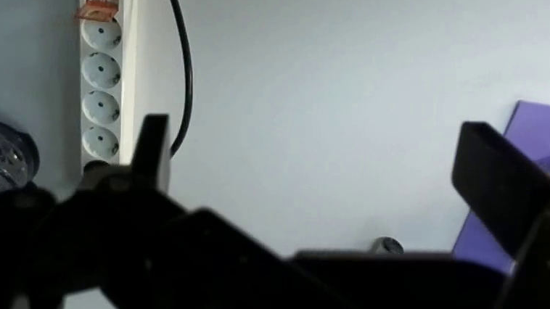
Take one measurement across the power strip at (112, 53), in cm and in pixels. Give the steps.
Real size ≈ 5.2 cm
Opposite edges: (80, 53), (133, 53)
Apparent size = 133 - 80 = 53 px
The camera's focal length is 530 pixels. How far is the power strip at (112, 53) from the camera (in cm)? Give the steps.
Distance from the camera = focal length × real size / apparent size = 530 × 5.2 / 53 = 52.0 cm
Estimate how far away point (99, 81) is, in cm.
54.3
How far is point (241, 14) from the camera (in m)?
0.524
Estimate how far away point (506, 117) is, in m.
0.528
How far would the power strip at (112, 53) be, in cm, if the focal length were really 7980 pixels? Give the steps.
Distance from the camera = focal length × real size / apparent size = 7980 × 5.2 / 53 = 782.9 cm
